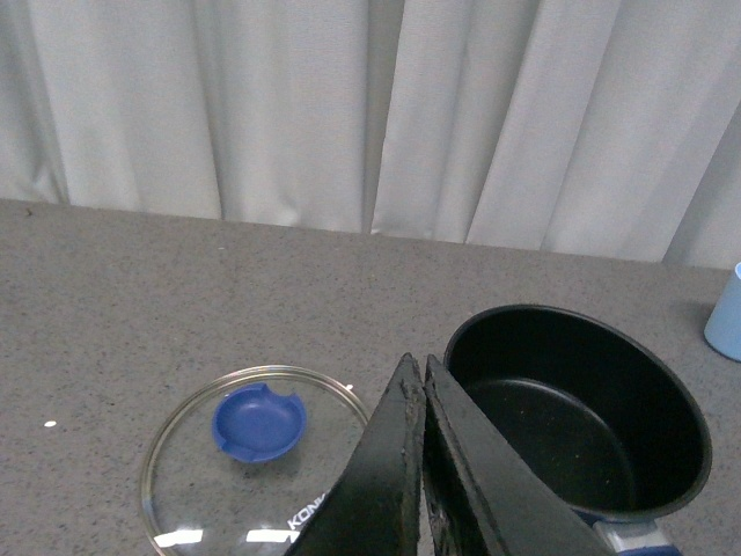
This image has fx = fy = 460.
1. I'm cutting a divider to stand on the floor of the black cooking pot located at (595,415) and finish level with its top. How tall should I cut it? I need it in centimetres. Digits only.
8.2
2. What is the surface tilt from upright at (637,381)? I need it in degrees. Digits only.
9
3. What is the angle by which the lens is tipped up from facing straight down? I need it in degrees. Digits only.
54
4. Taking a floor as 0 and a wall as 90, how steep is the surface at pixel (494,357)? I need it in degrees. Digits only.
87
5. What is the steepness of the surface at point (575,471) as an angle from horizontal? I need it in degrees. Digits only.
4
